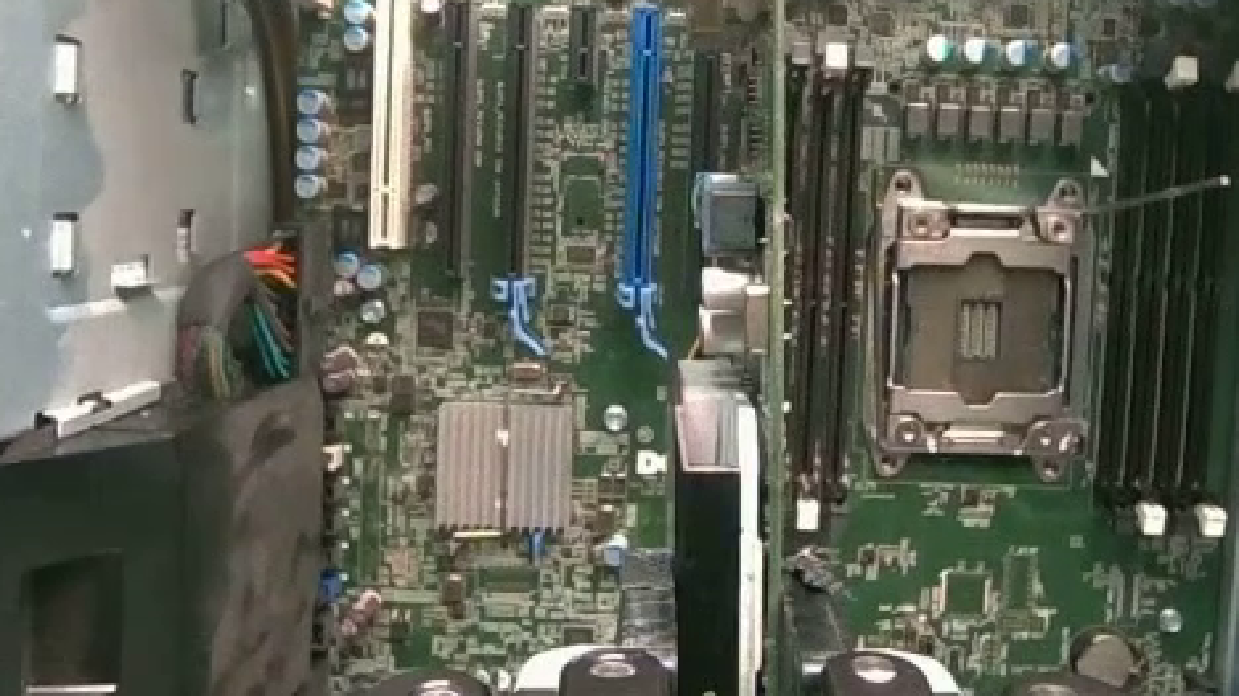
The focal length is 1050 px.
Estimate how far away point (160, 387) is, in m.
0.27
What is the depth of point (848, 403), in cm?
35.0
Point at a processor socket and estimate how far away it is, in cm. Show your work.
Position in the image: (975, 284)
Opposite edges: (979, 205), (979, 453)
Size in pixels = 453 - 205 = 248 px
True size ≈ 8.4 cm
Depth = focal length · true size / size in pixels = 1050 · 8.4 / 248 = 35.6 cm
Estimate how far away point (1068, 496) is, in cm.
35.6
